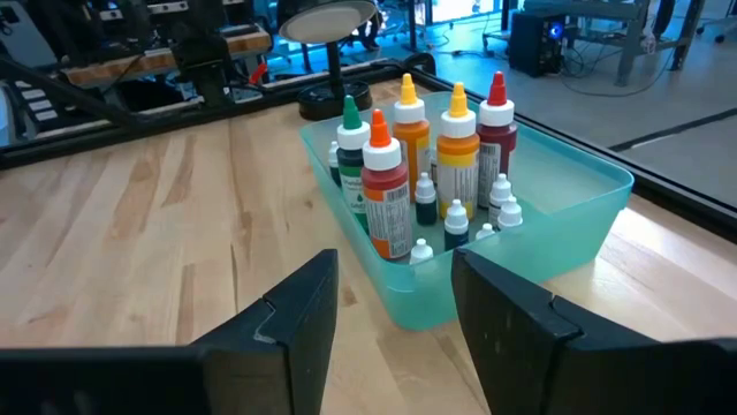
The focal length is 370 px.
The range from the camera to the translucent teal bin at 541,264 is 25.5 centimetres.
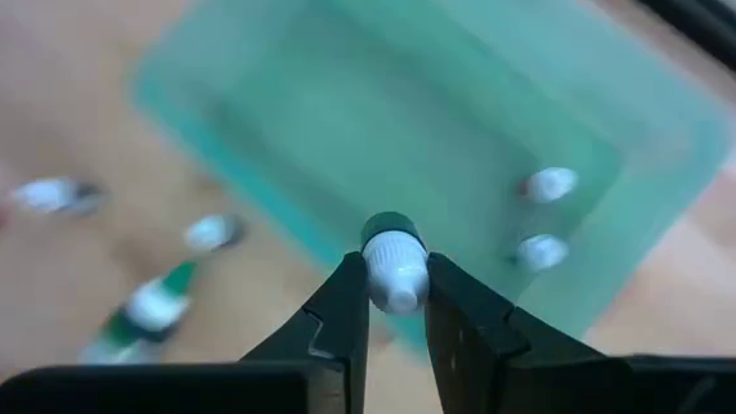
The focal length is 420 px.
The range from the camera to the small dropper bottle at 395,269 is 9.8 centimetres.
